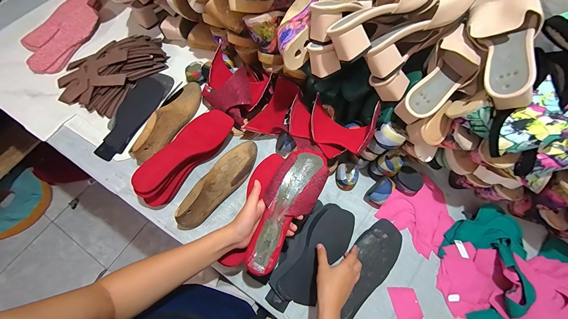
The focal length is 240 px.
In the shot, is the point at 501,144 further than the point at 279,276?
No

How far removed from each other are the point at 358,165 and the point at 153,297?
1.542 feet

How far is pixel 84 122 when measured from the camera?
631 mm

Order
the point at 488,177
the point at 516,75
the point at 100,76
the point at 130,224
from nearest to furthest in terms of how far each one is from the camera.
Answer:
the point at 516,75
the point at 488,177
the point at 100,76
the point at 130,224

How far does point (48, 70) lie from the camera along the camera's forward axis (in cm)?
67.6

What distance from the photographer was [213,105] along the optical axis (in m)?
0.620

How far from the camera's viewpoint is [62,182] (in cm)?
141.3

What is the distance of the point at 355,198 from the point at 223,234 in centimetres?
32.3

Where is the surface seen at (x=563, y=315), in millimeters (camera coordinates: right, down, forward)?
(563, 315, 490)

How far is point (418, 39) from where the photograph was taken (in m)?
0.460

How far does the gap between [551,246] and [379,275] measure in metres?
0.405

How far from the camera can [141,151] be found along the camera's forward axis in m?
0.553

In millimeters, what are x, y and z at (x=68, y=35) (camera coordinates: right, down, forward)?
(-628, -361, 709)

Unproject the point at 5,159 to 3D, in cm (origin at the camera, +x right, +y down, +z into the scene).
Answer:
(-132.7, 0.1, 116.1)

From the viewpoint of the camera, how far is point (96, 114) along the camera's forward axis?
64.1cm

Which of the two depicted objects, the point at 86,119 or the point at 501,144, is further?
the point at 86,119

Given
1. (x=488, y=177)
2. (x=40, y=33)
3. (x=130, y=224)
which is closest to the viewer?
(x=488, y=177)

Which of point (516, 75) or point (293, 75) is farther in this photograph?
point (293, 75)

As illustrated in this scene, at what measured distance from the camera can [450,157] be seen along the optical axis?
509 mm

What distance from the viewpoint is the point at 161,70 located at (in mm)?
692

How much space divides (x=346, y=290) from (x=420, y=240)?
0.231m

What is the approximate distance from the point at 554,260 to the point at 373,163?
1.426 ft

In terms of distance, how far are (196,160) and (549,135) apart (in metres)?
0.642
